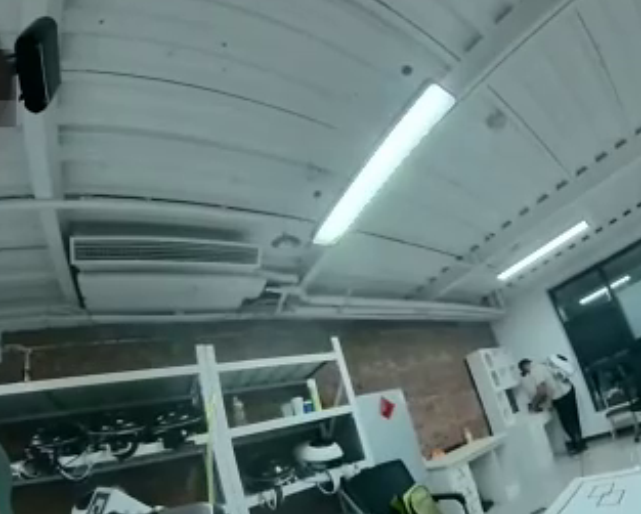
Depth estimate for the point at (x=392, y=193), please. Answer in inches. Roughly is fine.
Roughly 102 in
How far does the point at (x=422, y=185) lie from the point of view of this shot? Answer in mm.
Roughly 2575 mm
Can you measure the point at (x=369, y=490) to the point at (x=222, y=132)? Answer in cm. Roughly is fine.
Roughly 239 cm
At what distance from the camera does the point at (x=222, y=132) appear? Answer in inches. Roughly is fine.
Roughly 73 in
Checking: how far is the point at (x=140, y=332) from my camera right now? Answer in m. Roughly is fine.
Roughly 2.48 m
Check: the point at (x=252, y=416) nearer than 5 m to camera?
Yes
